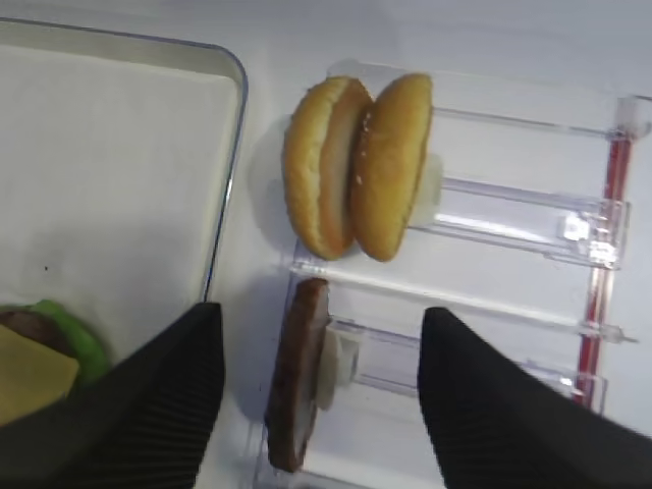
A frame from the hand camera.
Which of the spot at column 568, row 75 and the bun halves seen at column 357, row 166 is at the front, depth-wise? Going with the bun halves seen at column 357, row 166.
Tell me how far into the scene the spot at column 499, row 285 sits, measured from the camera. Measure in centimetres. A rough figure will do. I'd say 30 centimetres.
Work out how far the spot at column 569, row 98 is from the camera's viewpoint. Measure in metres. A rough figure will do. Roughly 0.30 metres from the viewpoint.
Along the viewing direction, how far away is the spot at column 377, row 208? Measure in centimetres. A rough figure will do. Estimated at 23 centimetres.
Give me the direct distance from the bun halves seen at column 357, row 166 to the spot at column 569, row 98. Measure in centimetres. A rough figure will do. Around 15 centimetres, point to point.
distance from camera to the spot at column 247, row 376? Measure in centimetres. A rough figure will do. That's 32 centimetres.
